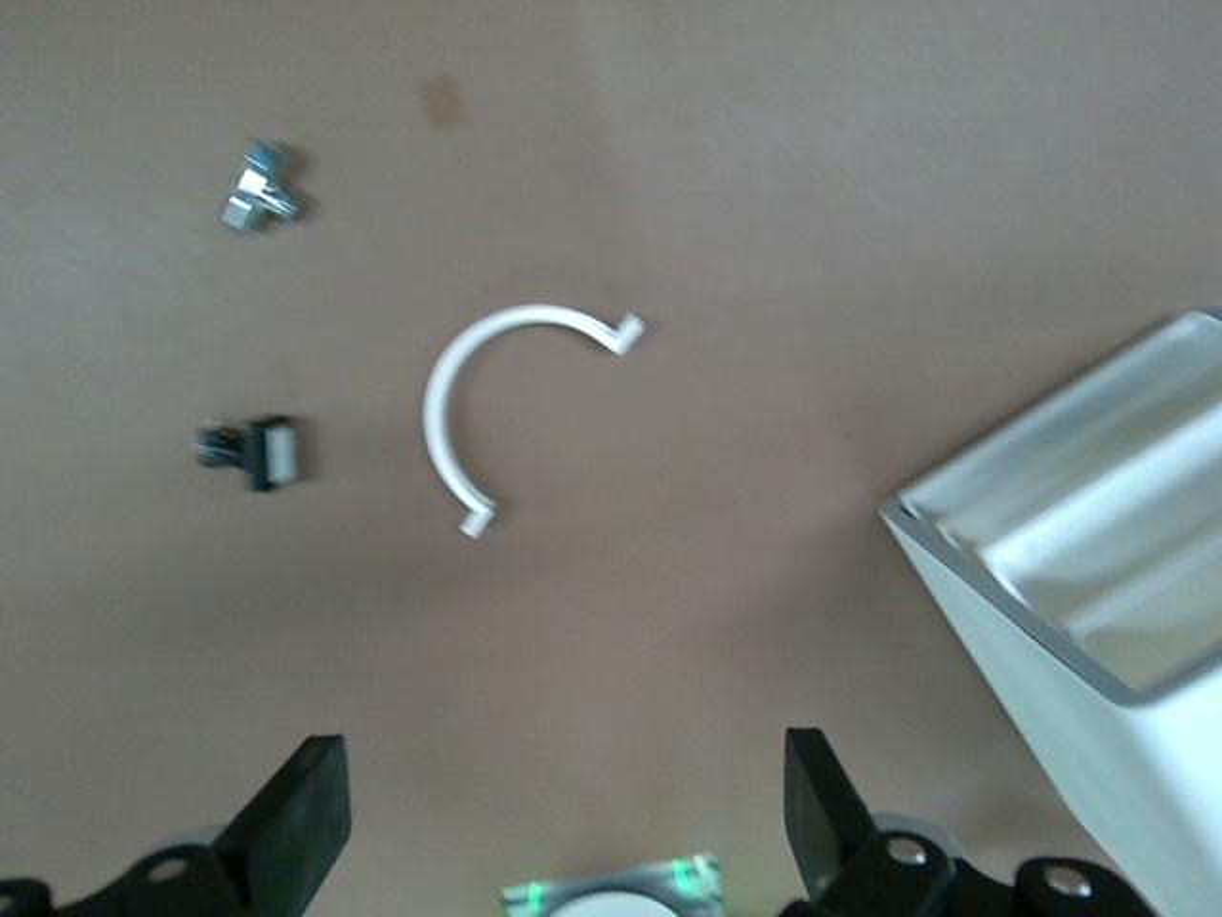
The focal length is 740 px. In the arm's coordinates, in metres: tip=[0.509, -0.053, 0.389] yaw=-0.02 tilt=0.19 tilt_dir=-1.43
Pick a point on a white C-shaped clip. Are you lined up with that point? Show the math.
White C-shaped clip: at (617, 339)
Spot straight below the gripper: (585, 404)
Gap right in the picture ≈ 0.024 m
Gap up in the picture ≈ 0.048 m
Picture right, in the arm's axes = (cos(yaw), sin(yaw)) = (cos(-0.02), sin(-0.02)) = (1.000, -0.020)
Picture up, in the arm's axes = (-sin(yaw), cos(yaw)) = (0.020, 1.000)
Move = gap right × picture right + gap up × picture up = 0.024 × (1.000, -0.020) + 0.048 × (0.020, 1.000) = (0.025, 0.048) m
Target = tip + move = (0.509, -0.053) + (0.025, 0.048) = (0.534, -0.005) m
Distance to move = √(0.025² + 0.048²) = 0.054 m
Lined up (within 0.02 m)? 0.054 ≥ 0.02, so no
